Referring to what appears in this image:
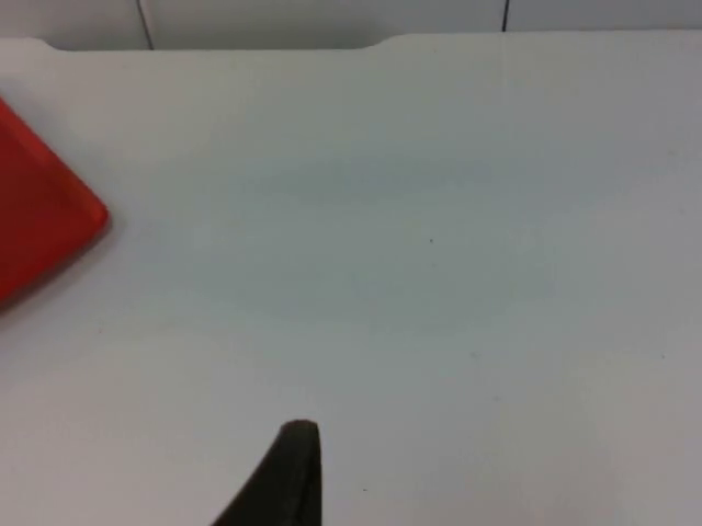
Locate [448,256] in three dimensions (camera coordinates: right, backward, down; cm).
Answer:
(7.6, -51.8, -2.0)

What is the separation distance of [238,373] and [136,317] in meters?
0.10

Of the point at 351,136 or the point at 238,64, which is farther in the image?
the point at 238,64

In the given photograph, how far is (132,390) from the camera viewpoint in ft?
1.50

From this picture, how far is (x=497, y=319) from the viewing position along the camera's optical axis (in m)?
0.48

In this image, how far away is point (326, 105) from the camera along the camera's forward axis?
0.65 meters

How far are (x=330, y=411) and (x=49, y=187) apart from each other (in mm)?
340

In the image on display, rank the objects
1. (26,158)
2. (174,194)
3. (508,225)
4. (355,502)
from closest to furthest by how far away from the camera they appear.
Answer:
(355,502) → (508,225) → (174,194) → (26,158)

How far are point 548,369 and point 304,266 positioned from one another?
19.6 cm

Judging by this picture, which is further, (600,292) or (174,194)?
(174,194)

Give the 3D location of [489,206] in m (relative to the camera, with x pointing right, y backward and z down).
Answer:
(0.115, -0.550, -0.062)

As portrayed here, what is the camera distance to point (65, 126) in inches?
25.89

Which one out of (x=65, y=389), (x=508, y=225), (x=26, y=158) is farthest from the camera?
(x=26, y=158)

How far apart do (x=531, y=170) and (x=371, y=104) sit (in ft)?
0.56

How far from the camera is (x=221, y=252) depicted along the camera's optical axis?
0.54 metres

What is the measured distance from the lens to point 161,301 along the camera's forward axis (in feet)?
1.66

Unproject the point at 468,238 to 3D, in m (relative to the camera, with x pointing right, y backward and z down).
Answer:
(0.094, -0.529, -0.035)

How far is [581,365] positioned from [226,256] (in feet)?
0.91

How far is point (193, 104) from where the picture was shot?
66.9 centimetres

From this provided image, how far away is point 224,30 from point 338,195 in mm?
299

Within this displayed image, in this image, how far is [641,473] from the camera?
39.9cm

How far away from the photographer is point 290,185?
0.58 meters
